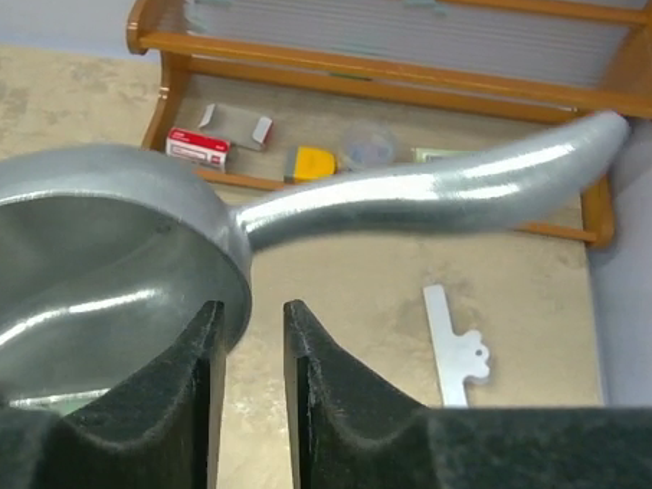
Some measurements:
> how far in front of the tool tip is the metal scoop near (x=45, y=271), along the approach
Use mm.
10 mm.
> Is the metal scoop near (x=45, y=271) positioned to the left or right of the gripper in this frame?
Left.
